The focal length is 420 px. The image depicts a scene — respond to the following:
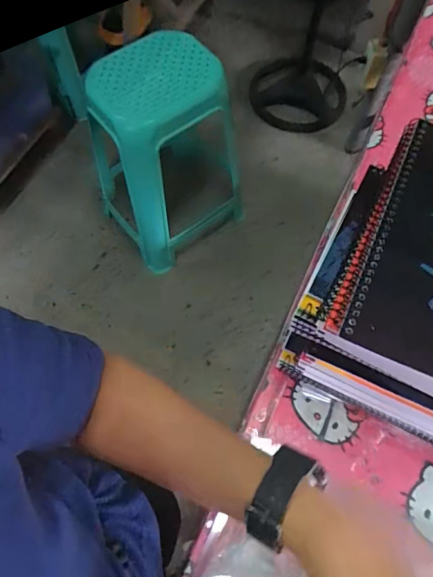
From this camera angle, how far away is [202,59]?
3.082 ft

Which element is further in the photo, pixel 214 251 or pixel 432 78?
pixel 214 251

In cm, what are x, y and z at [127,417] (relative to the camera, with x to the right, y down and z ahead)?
(-6.3, 9.2, 29.7)

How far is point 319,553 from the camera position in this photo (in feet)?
0.838

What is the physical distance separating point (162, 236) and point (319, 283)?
3.267ft

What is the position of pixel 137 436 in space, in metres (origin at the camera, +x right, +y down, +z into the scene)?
(-0.056, 0.105, 0.296)

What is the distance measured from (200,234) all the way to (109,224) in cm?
33.8

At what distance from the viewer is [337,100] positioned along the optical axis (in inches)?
66.43

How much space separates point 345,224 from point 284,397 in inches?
8.35

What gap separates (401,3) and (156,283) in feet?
3.556

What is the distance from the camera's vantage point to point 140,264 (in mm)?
1428

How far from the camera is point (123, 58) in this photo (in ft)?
3.293

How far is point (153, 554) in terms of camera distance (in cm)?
35.6

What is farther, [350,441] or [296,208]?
[296,208]

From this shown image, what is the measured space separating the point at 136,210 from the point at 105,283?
0.322 metres

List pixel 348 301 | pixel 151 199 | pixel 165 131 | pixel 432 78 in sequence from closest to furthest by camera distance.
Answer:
pixel 348 301 → pixel 432 78 → pixel 165 131 → pixel 151 199

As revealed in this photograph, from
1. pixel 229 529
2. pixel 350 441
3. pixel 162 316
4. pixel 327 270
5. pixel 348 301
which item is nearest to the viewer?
pixel 348 301

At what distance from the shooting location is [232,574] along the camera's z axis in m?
0.393

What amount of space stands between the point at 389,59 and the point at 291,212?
1.839ft

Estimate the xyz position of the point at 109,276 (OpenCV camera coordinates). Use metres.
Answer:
(-0.369, -0.041, 1.436)

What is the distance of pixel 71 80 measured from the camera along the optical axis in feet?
4.669

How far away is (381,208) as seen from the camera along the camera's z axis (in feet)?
1.000

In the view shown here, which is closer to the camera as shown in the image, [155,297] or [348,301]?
[348,301]
